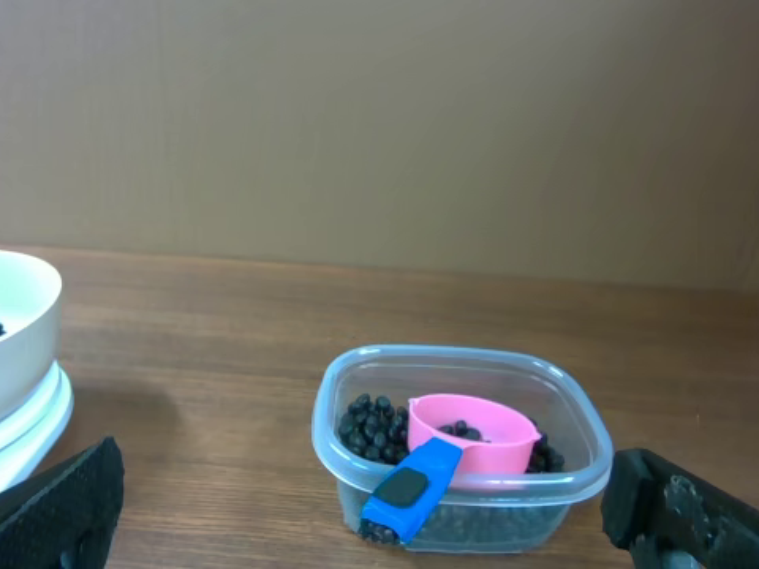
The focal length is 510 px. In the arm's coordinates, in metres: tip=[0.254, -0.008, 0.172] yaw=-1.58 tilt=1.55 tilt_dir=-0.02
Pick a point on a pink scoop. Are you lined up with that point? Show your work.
Pink scoop: pixel (498, 457)
Spot straight below the gripper: below the image
Error right in the image ~ 0.074 m
Error up in the image ~ 0.129 m
Image right, in the arm's axes = (cos(yaw), sin(yaw)) = (cos(-1.58), sin(-1.58)) = (-0.009, -1.000)
Image up, in the arm's axes = (-sin(yaw), cos(yaw)) = (1.000, -0.009)
Move = error right * image right + error up * image up = 0.074 * (-0.009, -1.000) + 0.129 * (1.000, -0.009) = (0.128, -0.075) m
Target = tip + move = (0.254, -0.008) + (0.128, -0.075) = (0.382, -0.083) m
Length of the move = sqrt(0.128**2 + (-0.075)**2) = 0.148 m
Lined up (within 0.02 m)? 0.148 >= 0.02, so no
